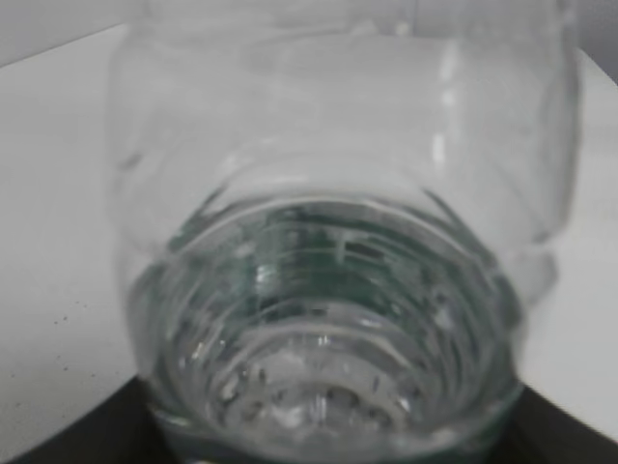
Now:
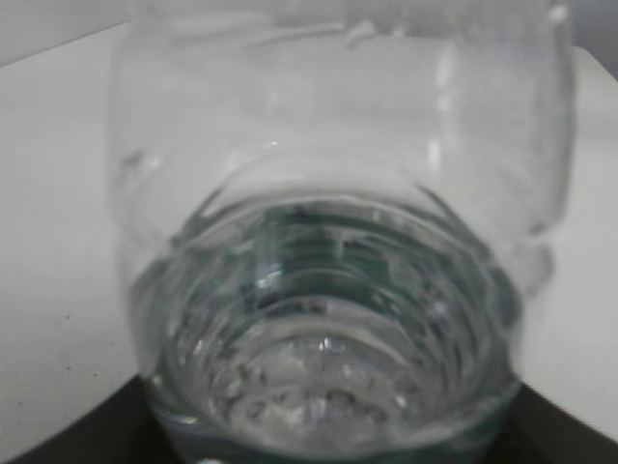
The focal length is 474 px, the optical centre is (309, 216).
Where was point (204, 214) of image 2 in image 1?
[203, 214]
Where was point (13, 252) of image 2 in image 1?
[11, 252]
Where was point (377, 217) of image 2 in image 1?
[379, 219]
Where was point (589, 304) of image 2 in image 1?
[591, 309]
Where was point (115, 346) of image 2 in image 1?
[113, 347]
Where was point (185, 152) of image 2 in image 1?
[186, 153]
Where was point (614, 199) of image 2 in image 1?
[616, 204]
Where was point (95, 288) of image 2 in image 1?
[93, 289]
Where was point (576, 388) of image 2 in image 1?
[579, 393]
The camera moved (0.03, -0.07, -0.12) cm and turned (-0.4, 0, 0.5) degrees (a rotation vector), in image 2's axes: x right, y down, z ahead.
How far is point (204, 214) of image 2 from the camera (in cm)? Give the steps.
Match in image 1: (203, 214)
Lens distortion: small
With the camera's turn undone = (203, 214) rotated by (0.4, 0, -0.5) degrees = (203, 212)
Parallax in y = 212 − 214 = -2 px, too small to triangulate
Depth by eye ≈ 26.2 cm
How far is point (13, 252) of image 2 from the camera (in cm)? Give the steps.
Match in image 1: (11, 252)
Lens distortion: small
With the camera's turn undone = (11, 252) rotated by (0.4, 0, -0.5) degrees = (11, 251)
Parallax in x = 11 − 13 = -2 px, too small to triangulate
Depth by eye ≈ 22.9 cm
